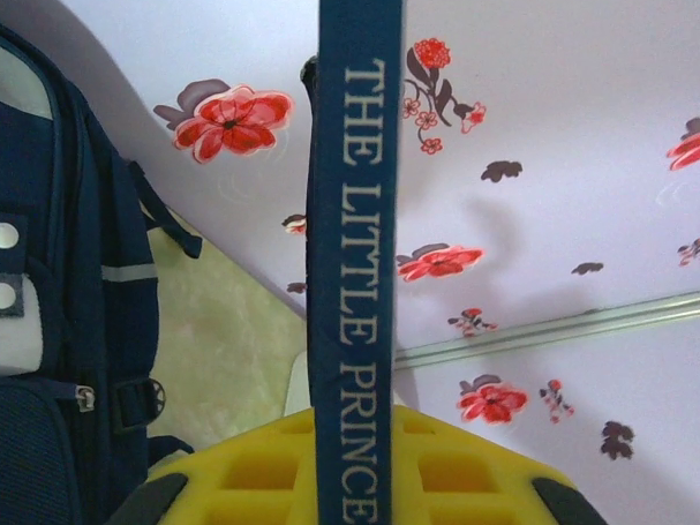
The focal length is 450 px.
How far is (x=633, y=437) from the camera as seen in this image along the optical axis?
679 millimetres

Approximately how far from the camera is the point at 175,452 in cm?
39.0

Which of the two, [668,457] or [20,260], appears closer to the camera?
[20,260]

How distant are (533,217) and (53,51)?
50.1 cm

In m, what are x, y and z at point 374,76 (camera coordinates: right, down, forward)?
(0.003, -0.019, 0.047)

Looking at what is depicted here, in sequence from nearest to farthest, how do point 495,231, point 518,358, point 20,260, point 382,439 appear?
point 382,439 < point 20,260 < point 495,231 < point 518,358

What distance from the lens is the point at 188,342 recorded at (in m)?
0.446

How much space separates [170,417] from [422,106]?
0.356 meters

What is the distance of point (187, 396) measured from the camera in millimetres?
427

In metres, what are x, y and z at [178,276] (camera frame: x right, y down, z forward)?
(-0.173, 0.014, 0.458)

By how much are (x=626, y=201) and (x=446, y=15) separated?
0.335 metres

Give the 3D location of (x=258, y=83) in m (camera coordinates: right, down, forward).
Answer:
(-0.075, -0.148, 0.374)

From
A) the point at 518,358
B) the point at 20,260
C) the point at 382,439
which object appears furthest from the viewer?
the point at 518,358

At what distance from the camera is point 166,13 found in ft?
1.055

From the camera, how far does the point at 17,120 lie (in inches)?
10.24

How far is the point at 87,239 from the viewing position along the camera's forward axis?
0.966ft

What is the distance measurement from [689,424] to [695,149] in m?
0.431

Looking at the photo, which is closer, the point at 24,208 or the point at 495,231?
the point at 24,208

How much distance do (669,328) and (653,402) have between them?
0.411 ft

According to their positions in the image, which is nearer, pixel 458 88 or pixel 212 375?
pixel 458 88

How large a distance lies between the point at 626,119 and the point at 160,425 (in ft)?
1.665

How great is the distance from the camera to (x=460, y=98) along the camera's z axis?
0.396 metres

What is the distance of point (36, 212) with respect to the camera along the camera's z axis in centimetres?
26.3
